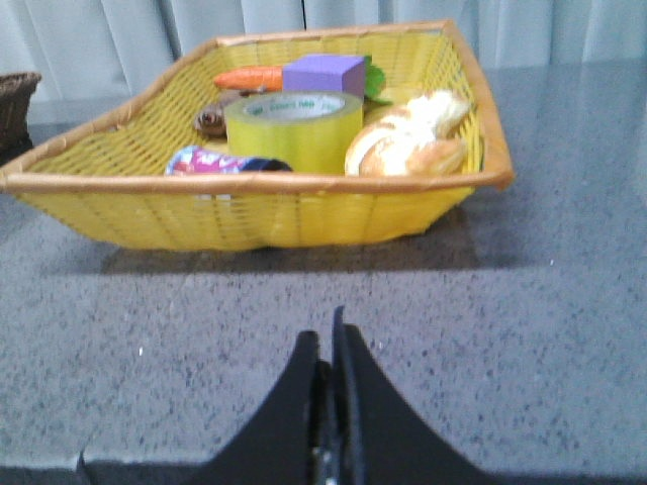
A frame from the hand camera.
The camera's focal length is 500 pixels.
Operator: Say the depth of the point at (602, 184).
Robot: 0.357m
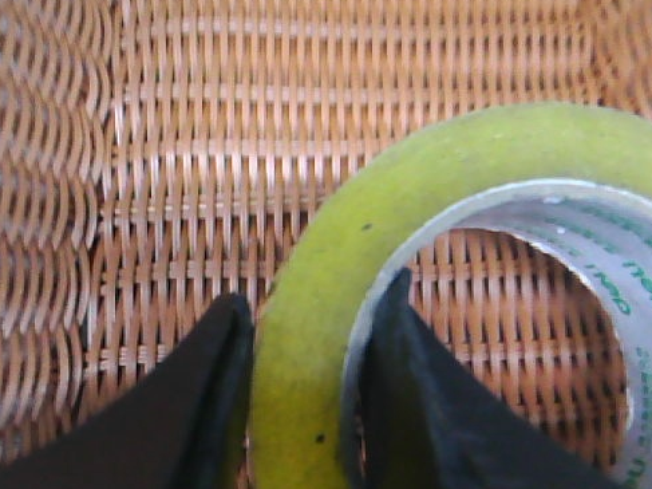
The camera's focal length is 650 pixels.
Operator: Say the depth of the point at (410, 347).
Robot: 0.100m
